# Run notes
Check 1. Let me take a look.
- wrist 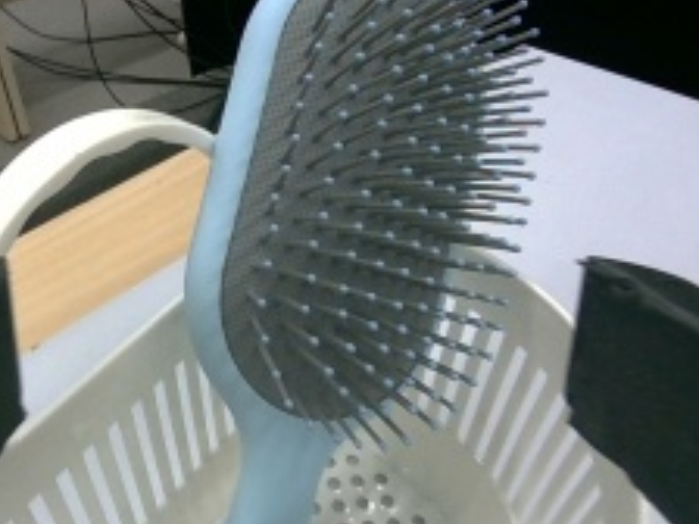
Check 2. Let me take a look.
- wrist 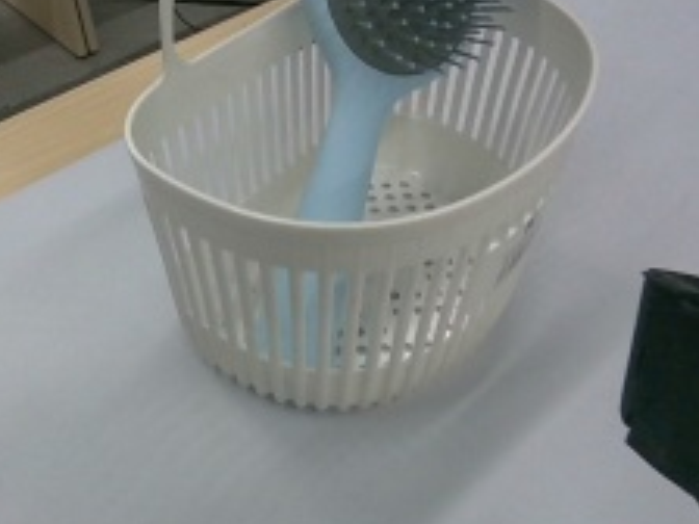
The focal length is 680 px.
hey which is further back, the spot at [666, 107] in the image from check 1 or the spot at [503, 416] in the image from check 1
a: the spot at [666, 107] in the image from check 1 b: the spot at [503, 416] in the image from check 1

a

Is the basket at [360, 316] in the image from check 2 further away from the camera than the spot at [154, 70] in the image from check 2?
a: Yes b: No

b

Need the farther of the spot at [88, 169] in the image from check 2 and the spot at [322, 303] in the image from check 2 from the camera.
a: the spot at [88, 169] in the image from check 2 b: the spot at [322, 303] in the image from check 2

a

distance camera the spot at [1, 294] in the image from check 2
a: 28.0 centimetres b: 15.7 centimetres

a

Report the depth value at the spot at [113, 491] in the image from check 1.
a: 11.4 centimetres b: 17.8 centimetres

b

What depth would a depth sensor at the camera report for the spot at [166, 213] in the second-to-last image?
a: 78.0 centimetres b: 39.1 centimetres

b

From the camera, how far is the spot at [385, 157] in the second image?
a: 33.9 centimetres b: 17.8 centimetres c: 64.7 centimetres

a

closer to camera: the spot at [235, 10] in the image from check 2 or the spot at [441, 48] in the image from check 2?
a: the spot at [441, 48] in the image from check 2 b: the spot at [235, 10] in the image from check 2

a

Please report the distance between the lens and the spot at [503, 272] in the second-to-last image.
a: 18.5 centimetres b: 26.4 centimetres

a

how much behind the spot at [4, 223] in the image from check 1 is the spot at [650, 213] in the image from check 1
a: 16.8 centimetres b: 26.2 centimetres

b

